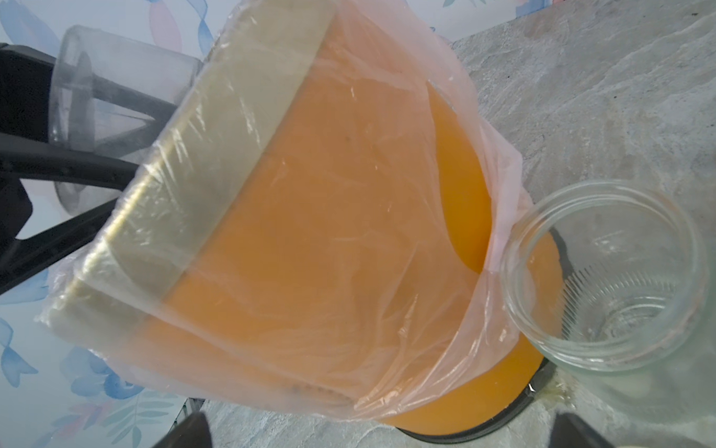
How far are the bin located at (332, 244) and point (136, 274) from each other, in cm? Roughly 6.6 centimetres in a straight line.
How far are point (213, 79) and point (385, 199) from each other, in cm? Roughly 7.2 centimetres in a straight line.
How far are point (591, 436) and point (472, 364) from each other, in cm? Roughly 11.1 centimetres in a straight line.
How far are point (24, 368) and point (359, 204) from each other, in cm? Roughly 68.7 centimetres in a straight line.
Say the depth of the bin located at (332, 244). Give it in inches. The depth is 5.5 inches.
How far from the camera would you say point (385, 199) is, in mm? About 145 millimetres from the camera.
